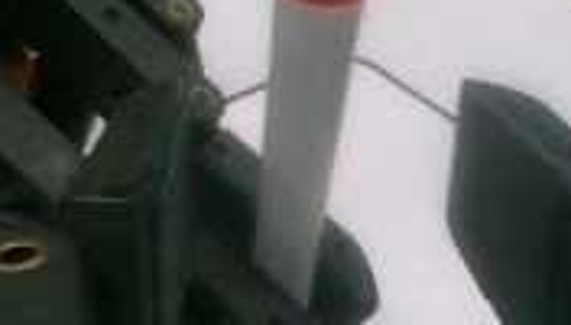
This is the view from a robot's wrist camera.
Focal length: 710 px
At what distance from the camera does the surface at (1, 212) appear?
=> 11.1cm, roughly.
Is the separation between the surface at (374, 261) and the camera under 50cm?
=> yep
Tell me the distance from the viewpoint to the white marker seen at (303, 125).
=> 9.1cm from the camera.
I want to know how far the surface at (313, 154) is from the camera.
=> Maybe 9.4cm.
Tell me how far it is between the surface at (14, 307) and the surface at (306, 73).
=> approx 3.9cm
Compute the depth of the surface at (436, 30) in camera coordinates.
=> Maybe 37.8cm.
